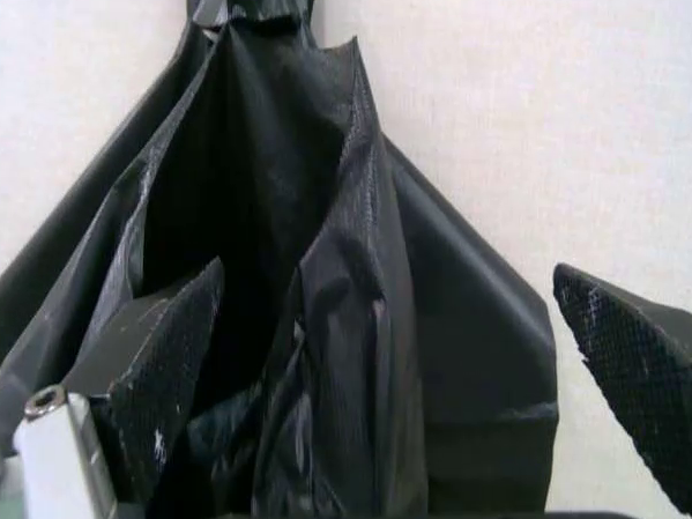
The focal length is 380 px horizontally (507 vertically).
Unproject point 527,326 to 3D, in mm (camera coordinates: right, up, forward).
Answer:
(84, -23, 174)

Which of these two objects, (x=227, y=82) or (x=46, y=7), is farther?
(x=46, y=7)

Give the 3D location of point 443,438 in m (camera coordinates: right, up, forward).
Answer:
(0.047, -0.065, 0.182)

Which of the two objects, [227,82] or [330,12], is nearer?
[227,82]

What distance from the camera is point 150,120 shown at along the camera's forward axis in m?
0.166

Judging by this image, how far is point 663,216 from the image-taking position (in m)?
0.177

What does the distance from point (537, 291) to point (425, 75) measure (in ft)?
0.326

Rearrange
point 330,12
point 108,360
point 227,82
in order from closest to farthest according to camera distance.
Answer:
point 108,360 < point 227,82 < point 330,12

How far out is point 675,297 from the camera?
7.27 inches

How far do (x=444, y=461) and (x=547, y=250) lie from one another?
94 mm

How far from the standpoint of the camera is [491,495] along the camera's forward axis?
0.186m

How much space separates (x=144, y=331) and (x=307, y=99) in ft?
0.275

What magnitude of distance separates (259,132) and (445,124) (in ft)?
0.293

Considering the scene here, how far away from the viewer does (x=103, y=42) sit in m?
0.188

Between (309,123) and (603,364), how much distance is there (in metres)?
0.108

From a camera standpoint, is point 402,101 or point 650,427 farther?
point 402,101

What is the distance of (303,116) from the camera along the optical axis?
0.456 ft

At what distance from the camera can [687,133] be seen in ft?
0.554

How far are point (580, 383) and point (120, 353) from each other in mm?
214

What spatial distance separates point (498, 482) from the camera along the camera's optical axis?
18.4cm

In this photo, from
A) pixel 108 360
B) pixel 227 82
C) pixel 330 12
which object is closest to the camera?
pixel 108 360

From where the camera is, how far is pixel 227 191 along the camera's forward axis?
0.145 meters

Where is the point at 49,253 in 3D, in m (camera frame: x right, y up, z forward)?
(-0.148, 0.002, 0.186)
